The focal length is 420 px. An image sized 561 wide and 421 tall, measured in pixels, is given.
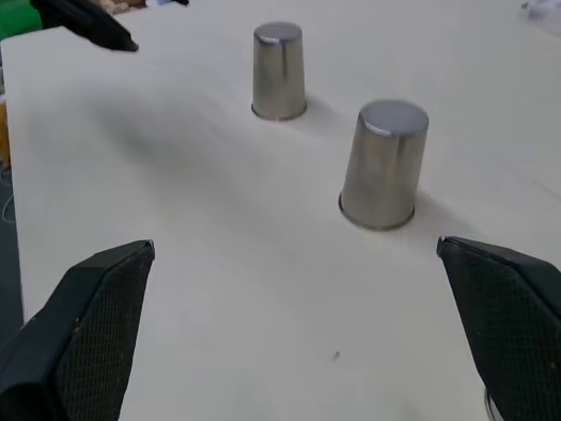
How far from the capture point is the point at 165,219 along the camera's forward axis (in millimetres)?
326

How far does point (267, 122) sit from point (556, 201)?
0.842 feet

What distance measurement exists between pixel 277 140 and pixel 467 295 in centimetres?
32.3

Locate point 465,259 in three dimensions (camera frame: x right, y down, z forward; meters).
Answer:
(0.041, 0.011, 0.095)

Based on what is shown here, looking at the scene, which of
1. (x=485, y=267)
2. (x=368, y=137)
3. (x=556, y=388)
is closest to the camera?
(x=556, y=388)

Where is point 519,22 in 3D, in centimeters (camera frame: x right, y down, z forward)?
(33.1, -26.0, 60.1)

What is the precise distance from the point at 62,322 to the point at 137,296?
27 mm

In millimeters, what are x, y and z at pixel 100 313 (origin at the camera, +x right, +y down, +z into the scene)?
(-30, 17, 68)

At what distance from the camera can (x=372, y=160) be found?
287 mm

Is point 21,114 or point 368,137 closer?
point 368,137

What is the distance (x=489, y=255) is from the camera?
0.282ft

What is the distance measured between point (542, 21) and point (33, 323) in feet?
2.32

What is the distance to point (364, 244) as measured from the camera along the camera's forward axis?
12.20 inches

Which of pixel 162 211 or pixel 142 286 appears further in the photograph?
pixel 162 211

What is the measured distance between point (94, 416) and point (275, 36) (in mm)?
370

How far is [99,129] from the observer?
417mm

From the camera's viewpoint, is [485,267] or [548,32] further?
[548,32]

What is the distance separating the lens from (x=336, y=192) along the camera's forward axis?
349 millimetres

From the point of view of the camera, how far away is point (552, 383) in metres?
0.07

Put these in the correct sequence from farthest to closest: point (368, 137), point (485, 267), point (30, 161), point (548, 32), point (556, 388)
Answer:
point (548, 32), point (30, 161), point (368, 137), point (485, 267), point (556, 388)

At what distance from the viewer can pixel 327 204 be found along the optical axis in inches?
13.34

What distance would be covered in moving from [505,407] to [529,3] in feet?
2.24

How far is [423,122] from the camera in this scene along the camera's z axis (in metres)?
0.28
